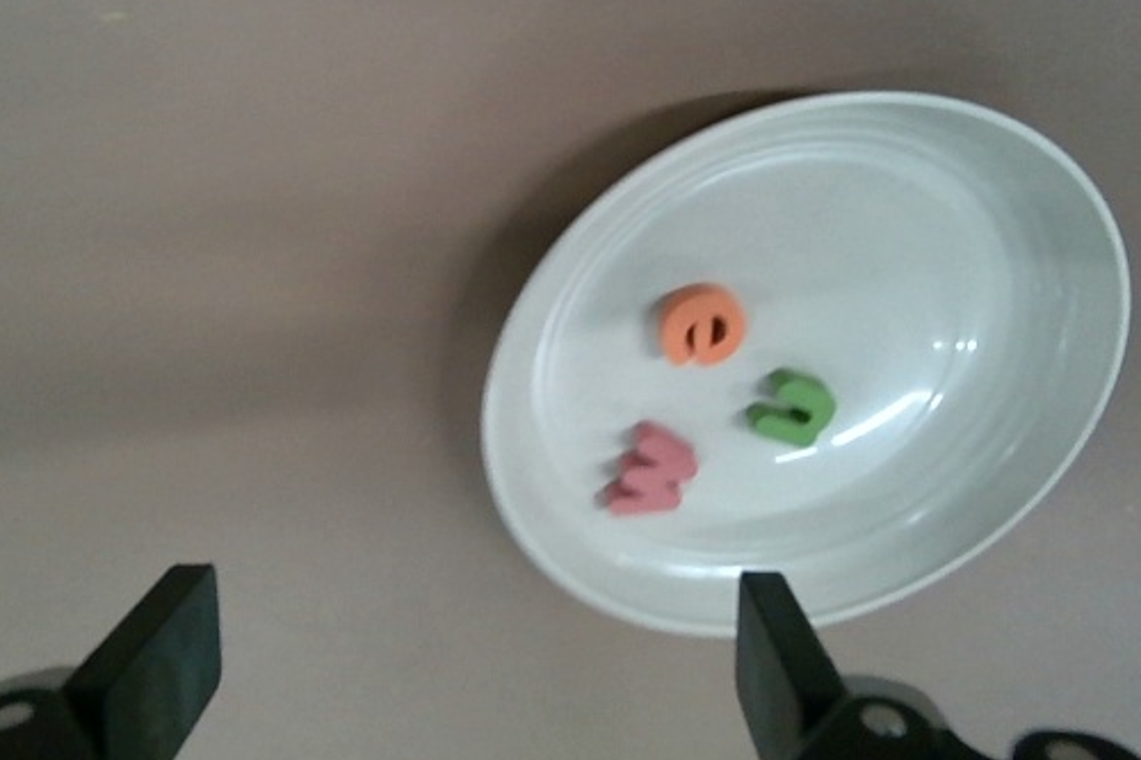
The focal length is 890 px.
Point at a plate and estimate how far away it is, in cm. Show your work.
Pixel: (916, 254)
Edge pixels: (502, 514), (1108, 211)
Span in pixels = √((1108 - 502)² + (514 - 211)²) = 678 px
Real span ≈ 19.5 cm
Distance = focal length · real span / span in pixels = 890 · 19.5 / 678 = 25.6 cm
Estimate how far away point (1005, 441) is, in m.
0.298
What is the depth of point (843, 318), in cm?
27.6
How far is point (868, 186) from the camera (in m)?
0.252
